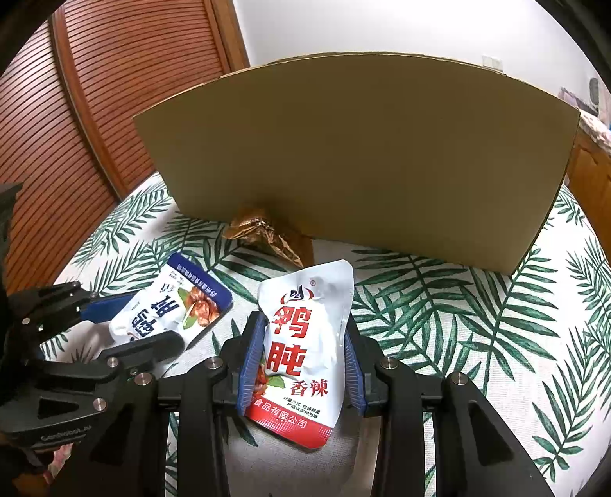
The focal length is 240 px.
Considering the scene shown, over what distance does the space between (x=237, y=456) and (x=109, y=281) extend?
0.213 m

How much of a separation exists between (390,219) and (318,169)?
5.3cm

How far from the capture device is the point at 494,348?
0.098 meters

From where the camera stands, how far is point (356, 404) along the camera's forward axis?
0.070 meters

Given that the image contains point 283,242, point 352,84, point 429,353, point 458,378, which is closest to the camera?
point 458,378

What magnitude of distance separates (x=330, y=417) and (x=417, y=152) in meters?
0.131

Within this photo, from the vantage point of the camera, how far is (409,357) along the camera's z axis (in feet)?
0.358

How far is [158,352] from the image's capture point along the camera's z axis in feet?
0.368

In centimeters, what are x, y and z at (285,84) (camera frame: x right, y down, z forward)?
(-0.9, -8.0, 9.7)

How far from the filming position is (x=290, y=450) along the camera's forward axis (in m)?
0.085

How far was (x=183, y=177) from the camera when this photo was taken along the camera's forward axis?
18.5 cm

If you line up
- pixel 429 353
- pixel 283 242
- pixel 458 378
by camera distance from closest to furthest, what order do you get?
pixel 458 378 → pixel 429 353 → pixel 283 242

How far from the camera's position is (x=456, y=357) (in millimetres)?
102

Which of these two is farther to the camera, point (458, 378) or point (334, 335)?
point (334, 335)

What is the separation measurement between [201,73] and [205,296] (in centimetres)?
105.2

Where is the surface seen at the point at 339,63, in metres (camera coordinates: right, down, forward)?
(0.015, -0.080, 0.081)

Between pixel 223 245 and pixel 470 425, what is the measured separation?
19.7cm

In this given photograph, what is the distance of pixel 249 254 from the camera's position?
7.10 inches

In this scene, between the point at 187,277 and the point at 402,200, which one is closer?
the point at 402,200

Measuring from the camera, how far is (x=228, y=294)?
147 millimetres

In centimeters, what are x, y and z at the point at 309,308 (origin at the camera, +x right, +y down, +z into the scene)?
(0.2, 3.0, 11.8)

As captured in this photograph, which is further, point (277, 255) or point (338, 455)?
point (277, 255)

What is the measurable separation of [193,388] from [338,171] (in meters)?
0.122
